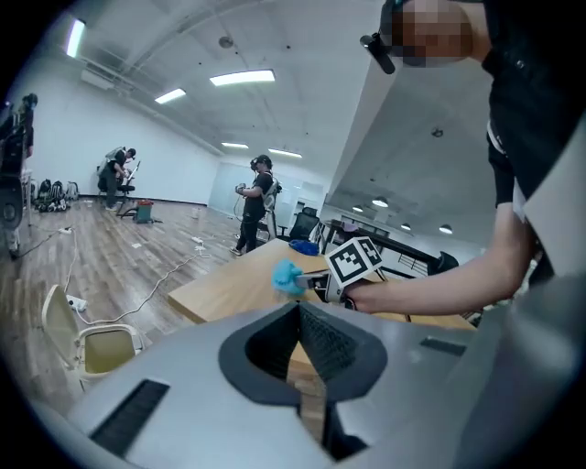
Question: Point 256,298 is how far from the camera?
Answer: Close to 1.0 ft.

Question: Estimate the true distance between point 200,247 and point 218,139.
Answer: My estimate is 17.9 ft.

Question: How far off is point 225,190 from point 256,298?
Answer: 21.2 ft

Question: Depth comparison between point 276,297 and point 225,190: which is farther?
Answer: Point 225,190.

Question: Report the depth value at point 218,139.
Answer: Point 218,139 sits about 16.1 ft away.

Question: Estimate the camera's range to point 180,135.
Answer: The camera is 12.0 ft from point 180,135.

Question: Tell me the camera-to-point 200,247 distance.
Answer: 6.6 ft, roughly.

